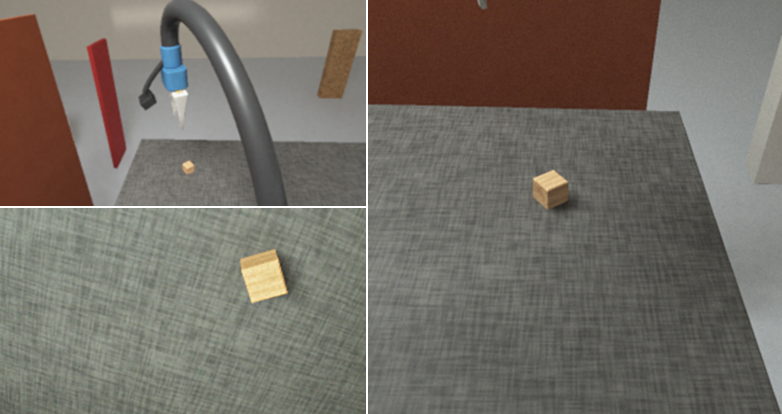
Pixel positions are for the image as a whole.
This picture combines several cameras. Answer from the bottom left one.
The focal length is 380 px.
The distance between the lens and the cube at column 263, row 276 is 269 millimeters.
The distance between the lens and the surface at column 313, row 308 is 305 millimeters.
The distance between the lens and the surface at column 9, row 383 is 379 millimeters.
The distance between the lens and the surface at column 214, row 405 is 361 millimeters.
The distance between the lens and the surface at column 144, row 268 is 306 millimeters.
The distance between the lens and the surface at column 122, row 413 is 378 millimeters.
